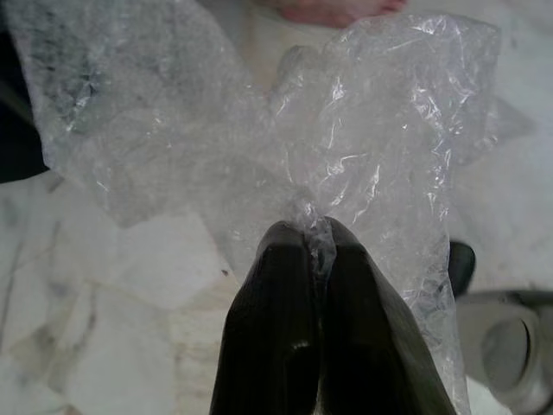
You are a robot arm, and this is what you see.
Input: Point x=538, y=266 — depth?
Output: about 22.9 inches
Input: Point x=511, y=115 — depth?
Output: about 23.6 inches
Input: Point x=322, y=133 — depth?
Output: about 4.5 inches
